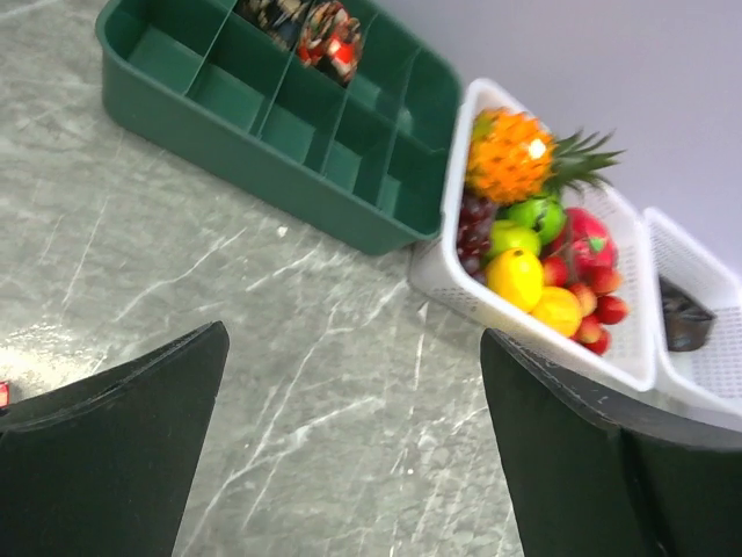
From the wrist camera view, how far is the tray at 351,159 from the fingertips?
35.1 centimetres.
